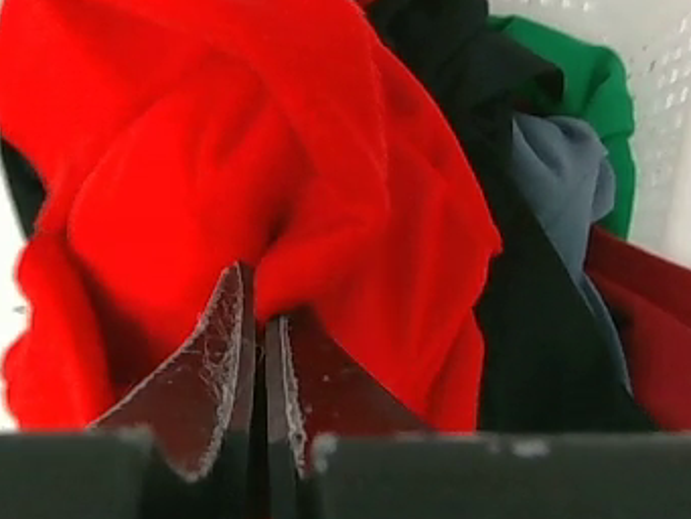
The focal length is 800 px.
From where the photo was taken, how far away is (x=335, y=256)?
14.2 cm

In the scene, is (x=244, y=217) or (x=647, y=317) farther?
(x=647, y=317)

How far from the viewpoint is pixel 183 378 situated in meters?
0.094

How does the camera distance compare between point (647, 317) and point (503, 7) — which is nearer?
point (647, 317)

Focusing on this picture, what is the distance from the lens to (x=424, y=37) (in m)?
0.300

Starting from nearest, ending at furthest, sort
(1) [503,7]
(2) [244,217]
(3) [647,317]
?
(2) [244,217] → (3) [647,317] → (1) [503,7]

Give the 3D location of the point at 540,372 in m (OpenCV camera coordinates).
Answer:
(0.061, 0.035, 0.261)

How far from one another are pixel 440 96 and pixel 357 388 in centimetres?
21.1

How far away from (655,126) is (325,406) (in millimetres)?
282

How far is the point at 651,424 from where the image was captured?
0.268 metres

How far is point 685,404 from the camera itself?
27.0cm

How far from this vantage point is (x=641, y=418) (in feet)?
0.879

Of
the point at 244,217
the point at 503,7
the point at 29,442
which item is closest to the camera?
the point at 29,442

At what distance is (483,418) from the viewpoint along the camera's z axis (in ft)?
0.846

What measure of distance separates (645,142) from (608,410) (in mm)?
126

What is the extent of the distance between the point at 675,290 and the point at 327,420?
0.233 meters

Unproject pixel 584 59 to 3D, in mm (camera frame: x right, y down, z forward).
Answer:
(107, -90, 358)

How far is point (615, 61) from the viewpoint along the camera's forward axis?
353mm

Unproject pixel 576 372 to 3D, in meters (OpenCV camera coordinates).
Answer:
(0.073, 0.035, 0.264)

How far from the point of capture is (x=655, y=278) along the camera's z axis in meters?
0.288

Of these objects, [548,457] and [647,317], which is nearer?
[548,457]

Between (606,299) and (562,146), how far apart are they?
0.060 m

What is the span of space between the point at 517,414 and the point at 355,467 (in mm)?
237
